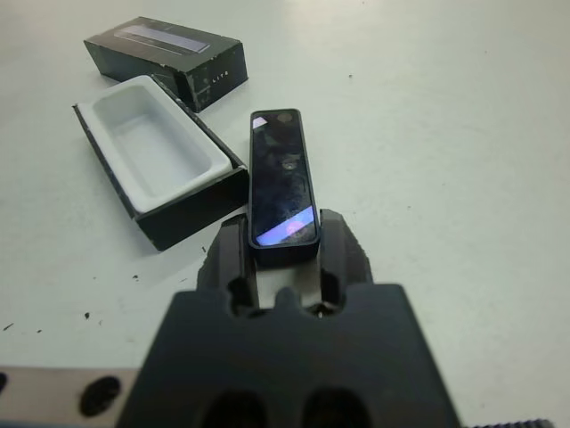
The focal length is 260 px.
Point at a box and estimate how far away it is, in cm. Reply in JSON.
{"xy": [200, 64], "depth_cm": 19.3}
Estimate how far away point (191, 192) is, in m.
0.12
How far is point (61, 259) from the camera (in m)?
0.14
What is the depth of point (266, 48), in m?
0.26
